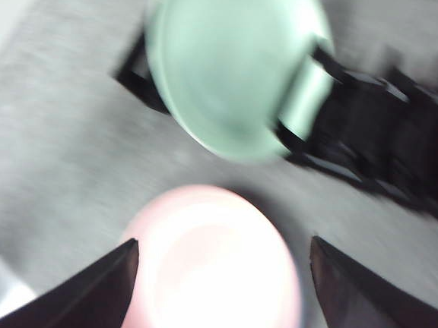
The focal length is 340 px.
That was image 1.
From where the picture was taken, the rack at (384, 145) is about 31.7 cm away.
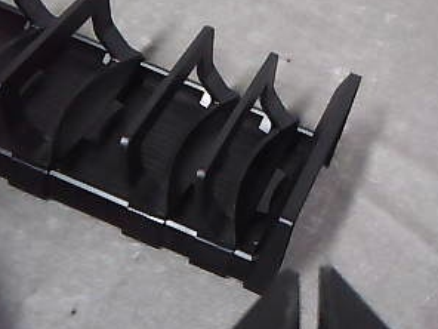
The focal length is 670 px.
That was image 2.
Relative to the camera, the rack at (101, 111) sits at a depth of 42.4 cm.
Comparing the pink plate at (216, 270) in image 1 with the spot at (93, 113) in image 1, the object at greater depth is the spot at (93, 113) in image 1.
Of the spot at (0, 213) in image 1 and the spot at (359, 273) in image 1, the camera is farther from the spot at (0, 213) in image 1.
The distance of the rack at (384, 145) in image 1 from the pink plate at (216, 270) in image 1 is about 21.0 cm.
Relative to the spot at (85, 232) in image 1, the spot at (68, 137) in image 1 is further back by 8.4 cm.
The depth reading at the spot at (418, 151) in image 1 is 30.2 cm.
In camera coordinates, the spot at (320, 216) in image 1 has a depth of 34.7 cm.
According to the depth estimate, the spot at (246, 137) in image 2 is 42.4 cm from the camera.
